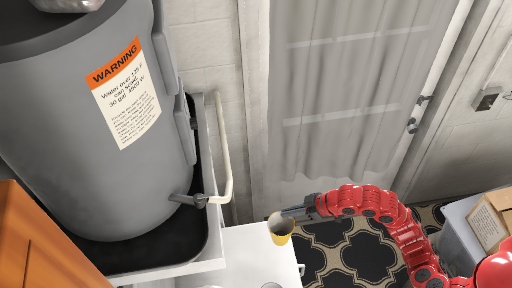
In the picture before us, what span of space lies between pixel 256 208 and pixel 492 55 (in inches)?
54.52

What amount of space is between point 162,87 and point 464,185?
7.494 feet

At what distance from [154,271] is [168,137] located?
42.0 cm

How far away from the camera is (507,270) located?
96.2cm

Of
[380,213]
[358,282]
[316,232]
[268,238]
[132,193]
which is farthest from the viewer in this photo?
[316,232]

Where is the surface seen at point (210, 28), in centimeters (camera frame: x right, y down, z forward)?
(-14.8, -37.5, 143.7)

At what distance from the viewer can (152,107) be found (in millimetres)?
1022

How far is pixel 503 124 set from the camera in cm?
221.5

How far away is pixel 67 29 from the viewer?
72.7 cm

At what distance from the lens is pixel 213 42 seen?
148.6 cm

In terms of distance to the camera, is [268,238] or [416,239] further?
[268,238]

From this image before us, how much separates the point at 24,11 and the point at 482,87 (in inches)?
70.83

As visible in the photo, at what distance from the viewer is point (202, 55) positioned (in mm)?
1525

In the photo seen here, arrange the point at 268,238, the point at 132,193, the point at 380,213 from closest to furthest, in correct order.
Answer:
the point at 132,193 < the point at 380,213 < the point at 268,238

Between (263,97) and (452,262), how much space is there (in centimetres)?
123.6

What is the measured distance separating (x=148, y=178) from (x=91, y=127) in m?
0.279

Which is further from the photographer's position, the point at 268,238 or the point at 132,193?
the point at 268,238

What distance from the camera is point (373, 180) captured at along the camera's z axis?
8.521 feet

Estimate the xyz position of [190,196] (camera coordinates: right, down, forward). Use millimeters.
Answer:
(-190, 153, 1287)

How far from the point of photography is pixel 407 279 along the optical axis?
2.531 m

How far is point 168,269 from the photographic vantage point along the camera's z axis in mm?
1299

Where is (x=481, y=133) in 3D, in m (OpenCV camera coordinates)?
(1.147, -0.053, 2.251)

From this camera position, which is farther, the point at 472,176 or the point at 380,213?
the point at 472,176
